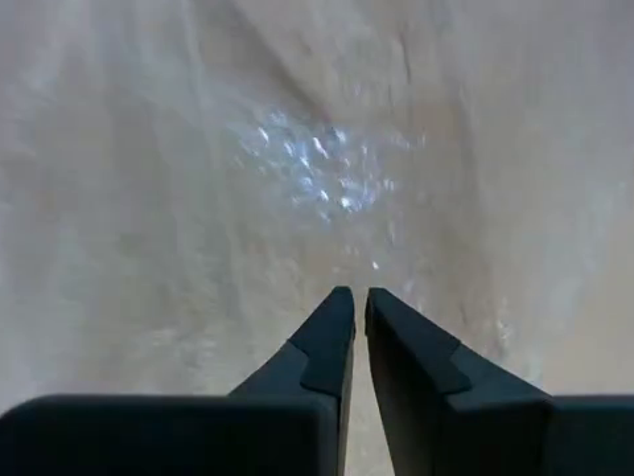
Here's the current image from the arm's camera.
Input: Using depth, how far is point x=482, y=193 from point x=601, y=36? (Unit: meters)
Output: ~0.071 m
Input: Estimate the true distance between point x=587, y=321 and point x=416, y=98. (Unit: meters)
Output: ~0.102 m
Input: How far back from the lens is point x=564, y=31? (Unit: meters)
Output: ~0.148 m
